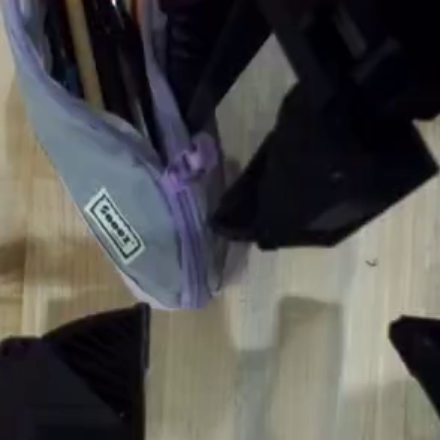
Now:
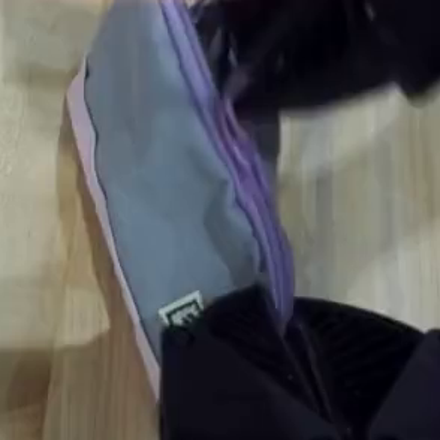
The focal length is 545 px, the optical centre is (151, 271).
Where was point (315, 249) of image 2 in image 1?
[267, 121]
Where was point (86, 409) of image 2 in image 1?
[54, 272]
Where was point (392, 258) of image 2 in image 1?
hidden
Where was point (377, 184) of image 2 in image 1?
hidden
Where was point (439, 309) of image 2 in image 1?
hidden
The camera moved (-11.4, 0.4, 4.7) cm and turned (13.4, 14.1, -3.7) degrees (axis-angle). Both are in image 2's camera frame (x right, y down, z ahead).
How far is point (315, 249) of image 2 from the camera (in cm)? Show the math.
In image 1: (267, 121)
Lens distortion: small
With the camera's turn undone = (267, 121) rotated by (-13.4, -14.1, 3.7) degrees = (134, 257)
Disparity in x = 134 − 315 = -181 px
Pixels from centre = 134 − 151 = -17 px
Depth = (focal length × move right − pixels from centre × move ahead) / disparity = (545 × (-11.4) − (-17) × 4.7) / (-181) = (-6213 − (-79.9)) / (-181) = -6133.1 / (-181) = 33.9 cm
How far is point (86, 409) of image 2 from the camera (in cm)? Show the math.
In image 1: (54, 272)
Lens distortion: small
With the camera's turn undone = (54, 272) rotated by (-13.4, -14.1, 3.7) degrees = (-104, 396)
Disparity in x = -104 − 86 = -190 px
Pixels from centre = -104 − 151 = -255 px
Depth = (focal length × move right − pixels from centre × move ahead) / disparity = (545 × (-11.4) − (-255) × 4.7) / (-190) = (-6213 − (-1198.5)) / (-190) = -5014.5 / (-190) = 26.4 cm
